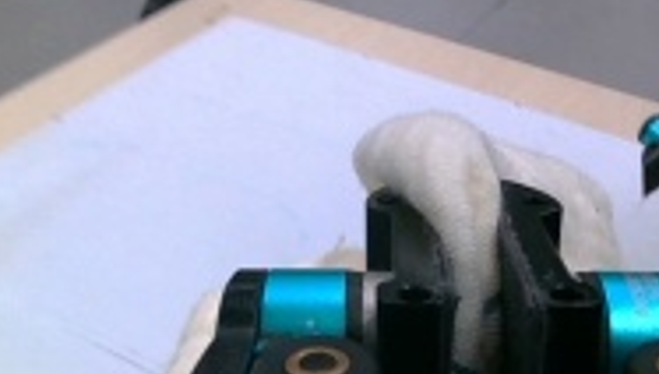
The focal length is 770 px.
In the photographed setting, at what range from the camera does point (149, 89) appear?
55.2 cm

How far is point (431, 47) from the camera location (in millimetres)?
640

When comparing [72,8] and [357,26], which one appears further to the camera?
[72,8]

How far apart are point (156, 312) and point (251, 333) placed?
31.5 cm

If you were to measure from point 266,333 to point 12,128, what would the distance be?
484 mm

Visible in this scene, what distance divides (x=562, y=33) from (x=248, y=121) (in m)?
1.79

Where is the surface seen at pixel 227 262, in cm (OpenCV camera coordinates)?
(-5.4, 4.1, 41.3)

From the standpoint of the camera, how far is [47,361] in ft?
1.17

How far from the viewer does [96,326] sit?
373mm

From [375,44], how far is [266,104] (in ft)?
0.46

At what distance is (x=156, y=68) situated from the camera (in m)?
0.57

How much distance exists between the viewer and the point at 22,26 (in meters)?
1.98

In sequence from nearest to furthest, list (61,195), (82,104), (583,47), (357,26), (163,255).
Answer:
(163,255) → (61,195) → (82,104) → (357,26) → (583,47)

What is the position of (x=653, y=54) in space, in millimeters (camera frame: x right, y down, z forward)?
(892, -363, 2054)

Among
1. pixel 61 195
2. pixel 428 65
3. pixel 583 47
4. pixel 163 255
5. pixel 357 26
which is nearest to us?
pixel 163 255

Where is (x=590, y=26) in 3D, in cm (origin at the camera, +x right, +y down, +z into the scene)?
(75.2, -46.1, 216.7)

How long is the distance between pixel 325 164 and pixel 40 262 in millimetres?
178

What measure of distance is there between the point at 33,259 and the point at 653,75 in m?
1.88

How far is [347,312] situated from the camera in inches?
3.25

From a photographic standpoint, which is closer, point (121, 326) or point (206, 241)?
point (121, 326)

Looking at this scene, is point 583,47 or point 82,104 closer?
point 82,104

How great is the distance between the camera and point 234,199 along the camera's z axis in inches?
17.99

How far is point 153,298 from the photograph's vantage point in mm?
390
